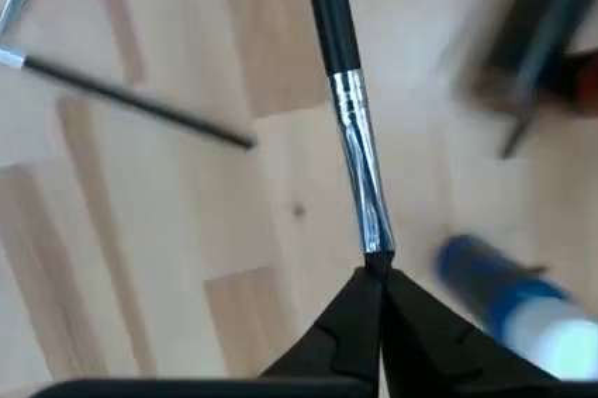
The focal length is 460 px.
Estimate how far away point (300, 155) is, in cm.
22.5
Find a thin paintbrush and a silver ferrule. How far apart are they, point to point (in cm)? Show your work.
Thin paintbrush: pixel (16, 59), depth ≈ 20.0 cm
Silver ferrule: pixel (346, 82), depth ≈ 9.6 cm
Difference in the image plane ≈ 14.9 cm
Depth difference = 20.0 - 9.6 = 10.4 cm
Straight-line distance = √(difference in the image plane² + depth difference²) = √(14.9² + 10.4²) = 18.2 cm
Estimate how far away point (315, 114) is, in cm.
22.2
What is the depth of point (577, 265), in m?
0.254
